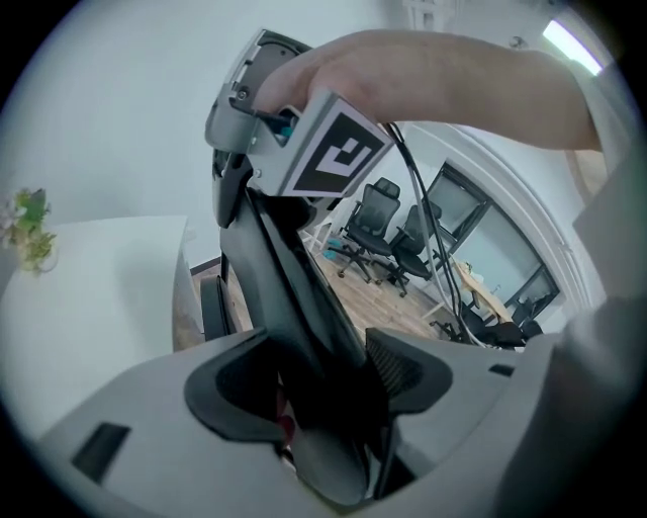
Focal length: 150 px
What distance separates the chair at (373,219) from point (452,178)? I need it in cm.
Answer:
roughly 150 centimeters
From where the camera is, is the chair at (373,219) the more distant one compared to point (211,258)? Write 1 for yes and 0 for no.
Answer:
1
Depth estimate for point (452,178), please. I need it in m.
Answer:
Point (452,178) sits about 1.75 meters away.
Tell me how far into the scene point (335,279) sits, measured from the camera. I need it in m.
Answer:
About 1.66 meters from the camera.
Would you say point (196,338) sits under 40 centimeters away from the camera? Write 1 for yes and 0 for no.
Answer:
0
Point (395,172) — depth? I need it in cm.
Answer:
Estimated at 191 centimeters.
